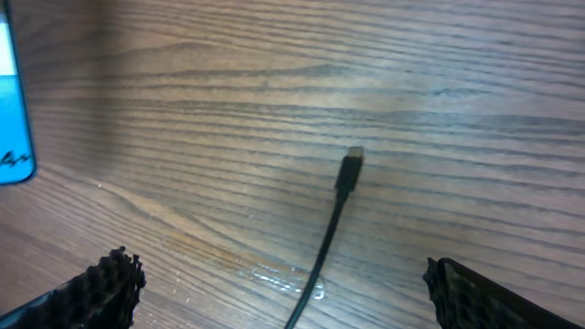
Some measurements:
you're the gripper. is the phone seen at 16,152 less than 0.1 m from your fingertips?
nope
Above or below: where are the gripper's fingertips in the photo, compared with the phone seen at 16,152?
below
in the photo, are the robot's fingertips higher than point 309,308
yep
